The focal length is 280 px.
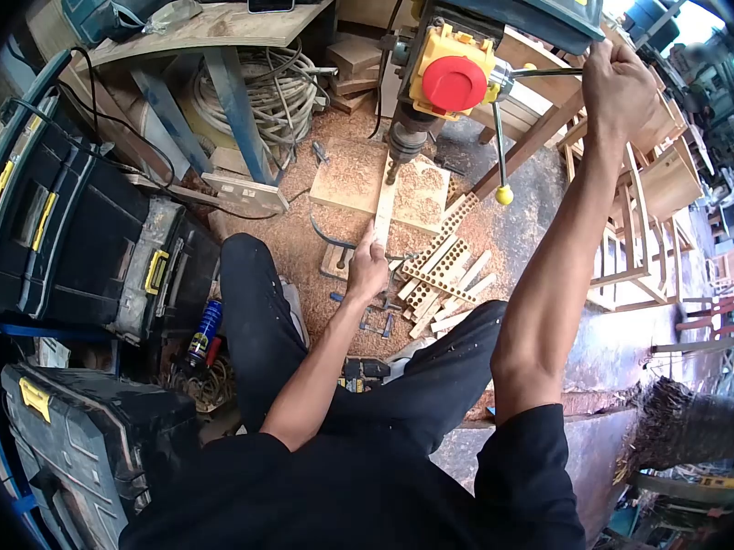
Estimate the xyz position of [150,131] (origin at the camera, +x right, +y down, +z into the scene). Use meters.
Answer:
(-0.735, -0.473, 0.647)

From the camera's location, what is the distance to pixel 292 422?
1.054 ft

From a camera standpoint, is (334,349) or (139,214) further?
(139,214)

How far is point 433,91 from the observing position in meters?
0.14

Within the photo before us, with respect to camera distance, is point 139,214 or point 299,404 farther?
point 139,214

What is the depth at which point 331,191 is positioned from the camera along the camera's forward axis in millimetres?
504

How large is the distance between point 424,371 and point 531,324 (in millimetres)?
301

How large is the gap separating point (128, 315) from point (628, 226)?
5.059 feet

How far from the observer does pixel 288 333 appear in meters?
0.49

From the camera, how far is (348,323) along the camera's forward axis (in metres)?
0.40

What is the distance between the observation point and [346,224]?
51.7 cm

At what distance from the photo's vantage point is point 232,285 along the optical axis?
0.45 m

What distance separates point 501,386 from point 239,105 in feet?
2.21

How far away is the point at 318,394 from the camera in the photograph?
0.35m

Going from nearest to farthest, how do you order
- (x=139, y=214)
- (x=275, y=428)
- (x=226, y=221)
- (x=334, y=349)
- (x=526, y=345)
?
(x=526, y=345) → (x=275, y=428) → (x=334, y=349) → (x=139, y=214) → (x=226, y=221)

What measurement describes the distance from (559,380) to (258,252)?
1.593 ft

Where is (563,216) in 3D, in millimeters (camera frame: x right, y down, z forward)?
(175, -52, 204)

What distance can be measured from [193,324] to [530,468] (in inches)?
33.98

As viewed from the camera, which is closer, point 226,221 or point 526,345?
point 526,345

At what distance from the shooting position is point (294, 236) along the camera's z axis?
0.93 meters

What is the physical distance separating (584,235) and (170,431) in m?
0.55

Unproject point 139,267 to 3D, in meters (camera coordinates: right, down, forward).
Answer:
(-0.498, -0.013, 0.469)

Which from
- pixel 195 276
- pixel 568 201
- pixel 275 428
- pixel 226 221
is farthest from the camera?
pixel 226 221
